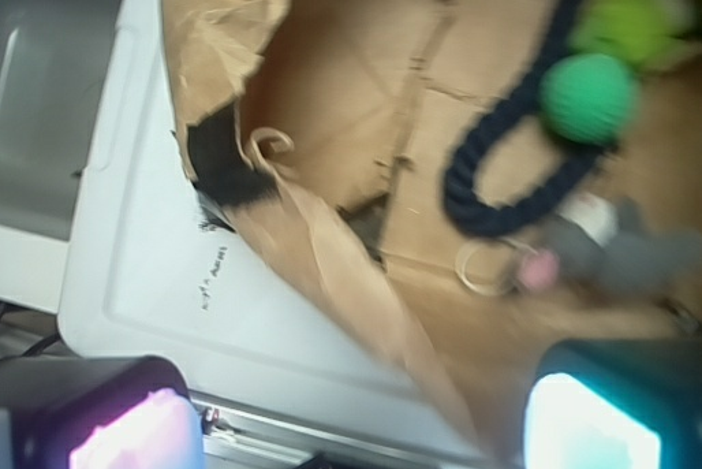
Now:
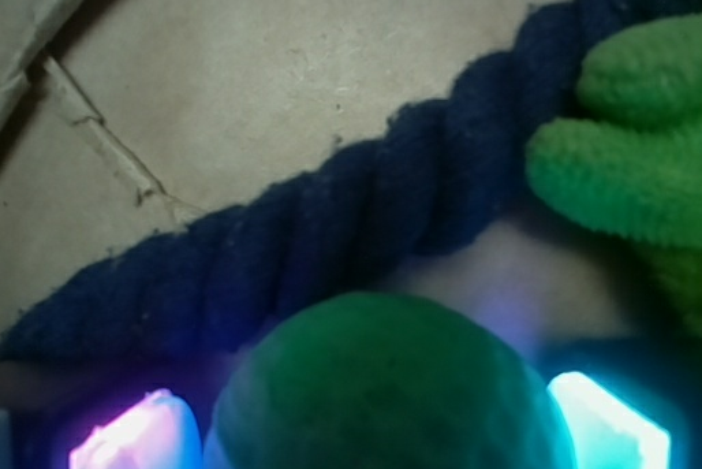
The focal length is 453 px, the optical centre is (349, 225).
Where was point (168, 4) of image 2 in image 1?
[449, 46]
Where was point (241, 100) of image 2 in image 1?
[481, 64]
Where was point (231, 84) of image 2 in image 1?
[476, 61]
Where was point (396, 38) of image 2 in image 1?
[514, 33]
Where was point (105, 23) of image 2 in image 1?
[432, 58]
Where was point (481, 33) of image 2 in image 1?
[534, 23]
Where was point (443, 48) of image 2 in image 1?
[527, 30]
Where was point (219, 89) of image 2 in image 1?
[473, 63]
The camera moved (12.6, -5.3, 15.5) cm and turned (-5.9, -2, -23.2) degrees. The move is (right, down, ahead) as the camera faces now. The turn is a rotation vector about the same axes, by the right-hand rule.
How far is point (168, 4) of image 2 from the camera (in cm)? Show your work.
Same point in image 1: (449, 46)
Lens distortion: small
Corrected for the turn = (449, 46) rotated by (5.9, 2, 23.2) degrees = (546, 50)
Parallax in x = 546 - 168 = 378 px
Pixels from centre = 546 - 349 = 197 px
Depth = (focal length · move right - pixels from centre · move ahead) / parallax = (453 · 12.6 - 197 · 15.5) / 378 = (5707.8 - 3053.5) / 378 = 2654.3 / 378 = 7.0 cm
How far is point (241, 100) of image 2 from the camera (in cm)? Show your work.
Same point in image 1: (481, 64)
Lens distortion: small
Corrected for the turn = (481, 64) rotated by (5.9, 2, 23.2) degrees = (568, 81)
Parallax in x = 568 - 241 = 327 px
Pixels from centre = 568 - 349 = 219 px
Depth = (focal length · move right - pixels from centre · move ahead) / parallax = (453 · 12.6 - 219 · 15.5) / 327 = (5707.8 - 3394.5) / 327 = 2313.3 / 327 = 7.1 cm
